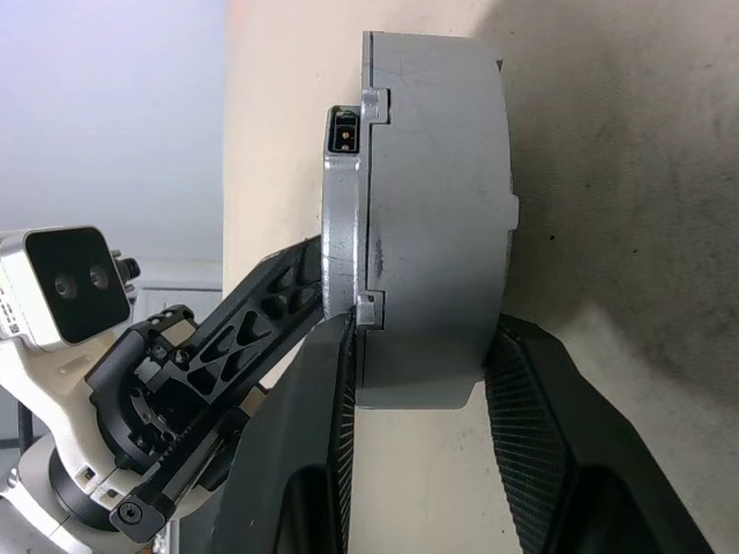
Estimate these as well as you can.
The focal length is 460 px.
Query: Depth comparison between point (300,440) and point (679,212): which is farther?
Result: Point (679,212).
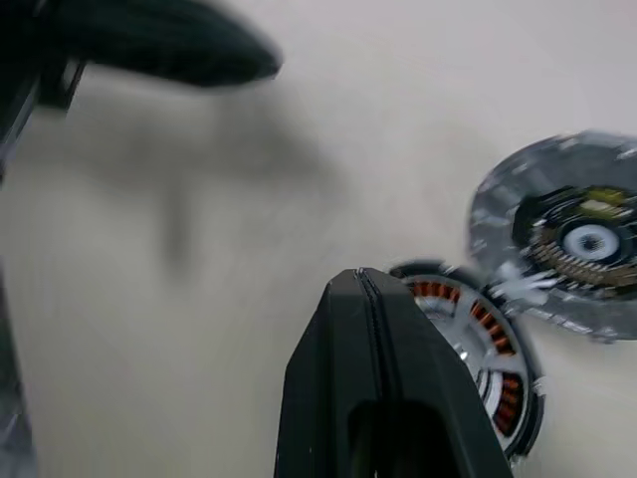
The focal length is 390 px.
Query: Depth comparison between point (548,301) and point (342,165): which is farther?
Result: Point (342,165).
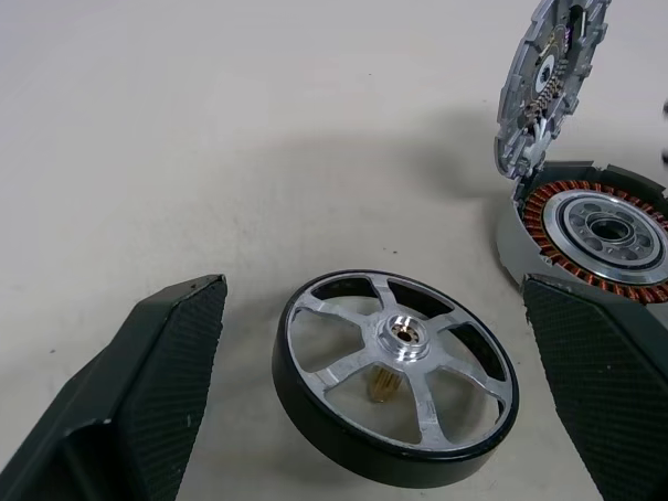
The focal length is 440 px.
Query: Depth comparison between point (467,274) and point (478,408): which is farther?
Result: Point (467,274).
